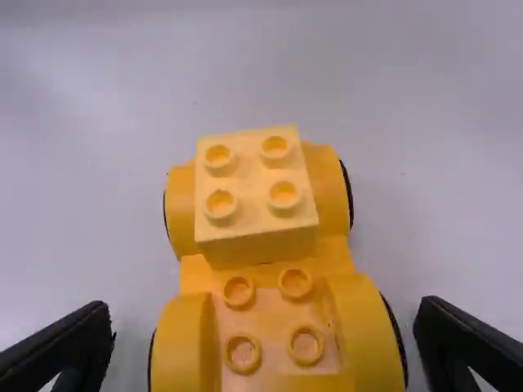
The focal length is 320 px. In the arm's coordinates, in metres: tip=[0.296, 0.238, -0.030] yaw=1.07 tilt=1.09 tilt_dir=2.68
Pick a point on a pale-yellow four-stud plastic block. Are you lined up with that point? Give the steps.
Pale-yellow four-stud plastic block: at (254, 179)
Where the gripper would land, going straight down: (264, 317)
Error right in the picture ≈ -0.001 m
Error up in the picture ≈ 0.030 m
Picture right, in the arm's axes = (cos(yaw), sin(yaw)) = (cos(1.07), sin(1.07)) = (0.480, 0.877)
Picture up, in the arm's axes = (-sin(yaw), cos(yaw)) = (-0.877, 0.480)
Move = error right × picture right + error up × picture up = -0.001 × (0.480, 0.877) + 0.030 × (-0.877, 0.480) = (-0.027, 0.014) m
Goal = tip + move = (0.296, 0.238) + (-0.027, 0.014) = (0.269, 0.252) m
Distance to move = √((-0.027)² + 0.014²) = 0.030 m
Lined up (within 0.02 m)? 0.030 ≥ 0.02, so no
